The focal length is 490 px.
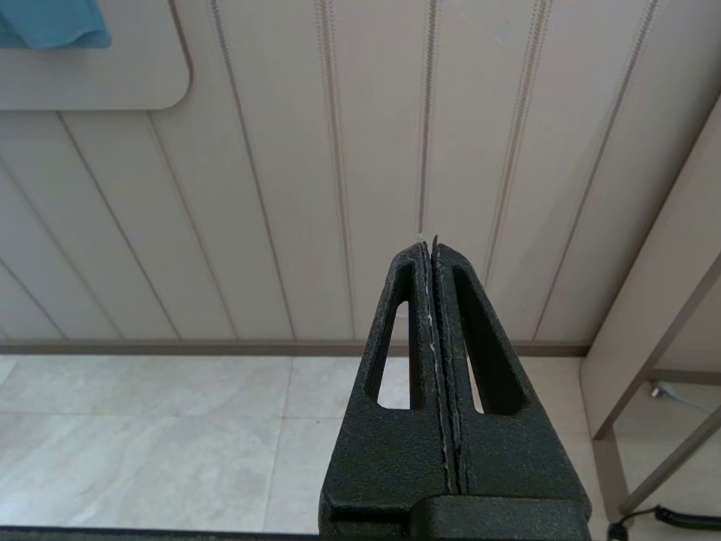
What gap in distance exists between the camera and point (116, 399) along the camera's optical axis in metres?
0.958

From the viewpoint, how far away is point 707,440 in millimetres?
574

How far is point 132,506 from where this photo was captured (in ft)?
2.703

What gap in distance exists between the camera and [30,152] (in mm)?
692

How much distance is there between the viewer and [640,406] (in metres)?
0.894

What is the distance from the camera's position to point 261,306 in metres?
0.909

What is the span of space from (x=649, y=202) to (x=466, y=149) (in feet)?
0.947

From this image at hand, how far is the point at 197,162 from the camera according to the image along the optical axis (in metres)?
0.689

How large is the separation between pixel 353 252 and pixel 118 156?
359 millimetres

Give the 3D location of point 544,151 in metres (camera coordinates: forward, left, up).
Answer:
(0.646, -0.247, 0.159)

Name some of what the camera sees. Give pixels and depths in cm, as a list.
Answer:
- wall panels (356, 188): 70.7 cm

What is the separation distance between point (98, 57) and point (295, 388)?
0.622 m

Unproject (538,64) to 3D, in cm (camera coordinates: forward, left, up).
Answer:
(56.3, -20.8, 23.9)

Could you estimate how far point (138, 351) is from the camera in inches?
40.03

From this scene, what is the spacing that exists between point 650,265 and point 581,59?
0.314m

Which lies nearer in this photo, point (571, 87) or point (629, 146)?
point (571, 87)

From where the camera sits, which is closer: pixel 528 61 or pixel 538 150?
pixel 528 61

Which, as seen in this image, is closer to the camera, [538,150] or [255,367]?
[538,150]
